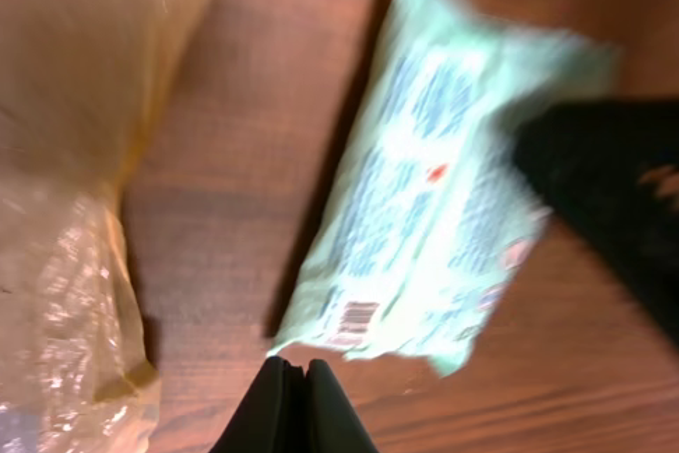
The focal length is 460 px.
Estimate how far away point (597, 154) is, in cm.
11.8
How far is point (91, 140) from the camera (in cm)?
12.8
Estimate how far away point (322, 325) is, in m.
0.170
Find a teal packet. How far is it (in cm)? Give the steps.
Location: (435, 220)
Opposite edges: (360, 356), (509, 23)
Apparent span = sqrt((509 - 360)**2 + (356 - 23)**2) = 365 px
Real span ~ 12.9 cm
Depth = focal length * real span / apparent span = 460 * 12.9 / 365 = 16.3 cm
